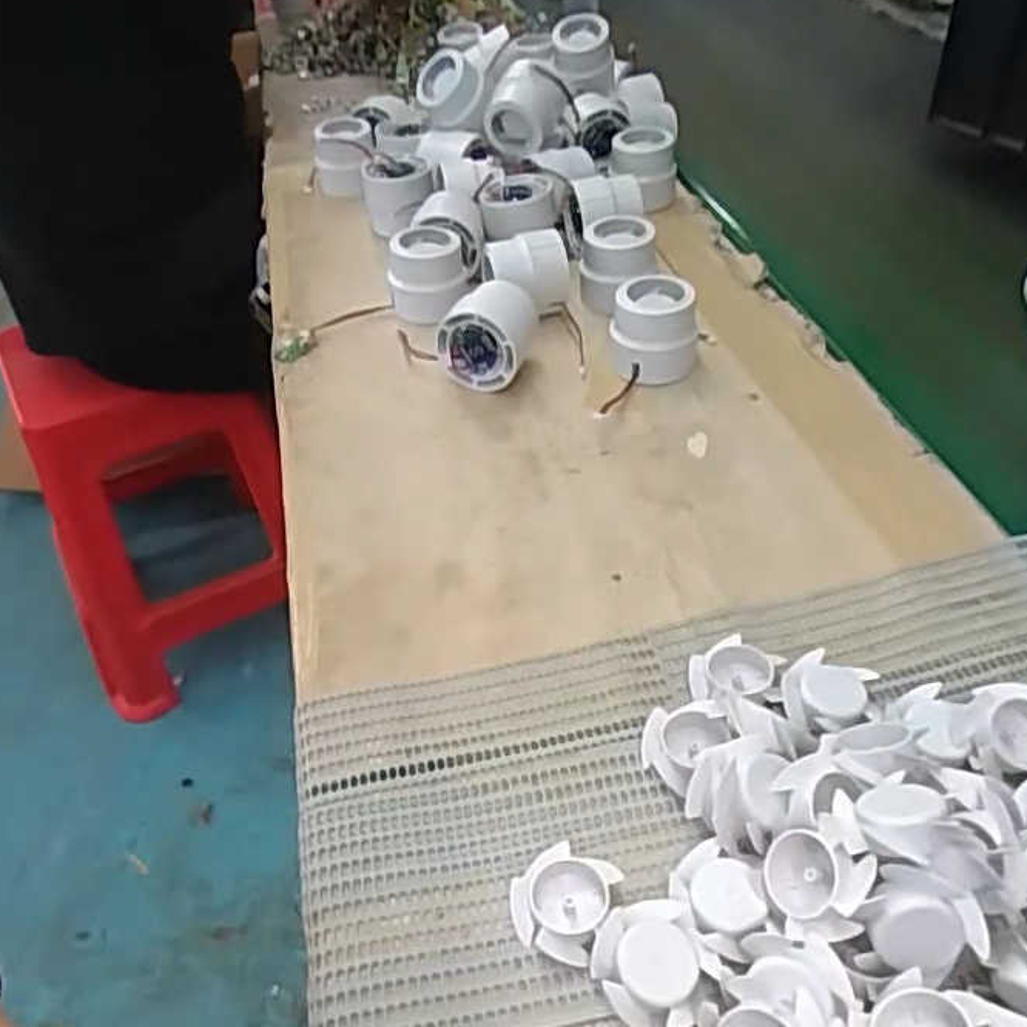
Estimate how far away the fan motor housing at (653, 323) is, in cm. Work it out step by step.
Edge pixels: (653, 273), (653, 387)
Physical size ≈ 7.0 cm
Size in the image = 387 - 273 = 114 px
Focal length ≈ 910 px
Depth = focal length · physical size / size in the image = 910 · 7.0 / 114 = 55.9 cm
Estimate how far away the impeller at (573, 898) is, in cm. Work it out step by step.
Edge pixels: (568, 842), (526, 945)
Physical size ≈ 4.0 cm
Size in the image = √((568 - 526)² + (945 - 842)²) = 111 px
Depth = focal length · physical size / size in the image = 910 · 4.0 / 111 = 32.8 cm
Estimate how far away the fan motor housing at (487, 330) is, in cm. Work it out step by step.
Edge pixels: (489, 280), (489, 393)
Physical size ≈ 7.2 cm
Size in the image = 393 - 280 = 113 px
Depth = focal length · physical size / size in the image = 910 · 7.2 / 113 = 58.0 cm
